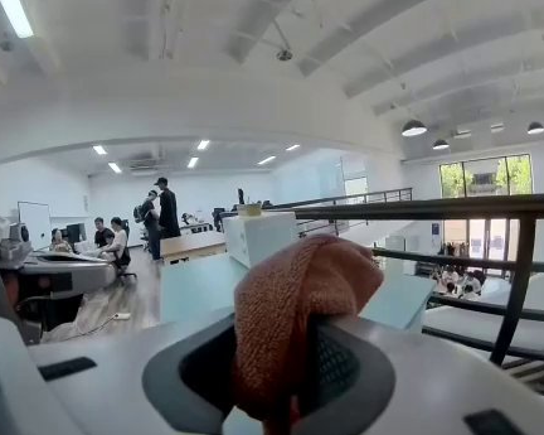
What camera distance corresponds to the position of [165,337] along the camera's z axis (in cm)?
6.3

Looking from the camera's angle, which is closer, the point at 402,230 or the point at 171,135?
the point at 171,135

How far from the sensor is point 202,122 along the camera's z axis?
8.487ft

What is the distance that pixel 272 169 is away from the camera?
217.89 inches

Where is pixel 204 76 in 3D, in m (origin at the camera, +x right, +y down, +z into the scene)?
(-1.079, -2.248, 2.524)

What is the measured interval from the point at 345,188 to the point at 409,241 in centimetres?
241.9

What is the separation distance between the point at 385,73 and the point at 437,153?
2.87m

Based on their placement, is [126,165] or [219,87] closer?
[219,87]

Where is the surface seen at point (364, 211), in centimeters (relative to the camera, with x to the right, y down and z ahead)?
(43.4, -2.9, 83.9)

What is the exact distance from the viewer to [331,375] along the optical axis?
0.218 feet

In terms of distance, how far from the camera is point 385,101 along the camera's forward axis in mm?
3978

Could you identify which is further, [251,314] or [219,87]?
[219,87]

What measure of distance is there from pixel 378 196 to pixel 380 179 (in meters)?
0.48

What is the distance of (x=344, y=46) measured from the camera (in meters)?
2.42

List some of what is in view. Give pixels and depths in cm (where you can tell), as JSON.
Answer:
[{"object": "black railing", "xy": [520, 265]}, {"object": "cloth", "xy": [289, 303], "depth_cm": 7.7}]

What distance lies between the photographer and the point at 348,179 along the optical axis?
5070 millimetres

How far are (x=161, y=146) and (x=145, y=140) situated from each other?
9.363ft

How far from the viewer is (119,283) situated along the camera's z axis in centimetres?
289.3
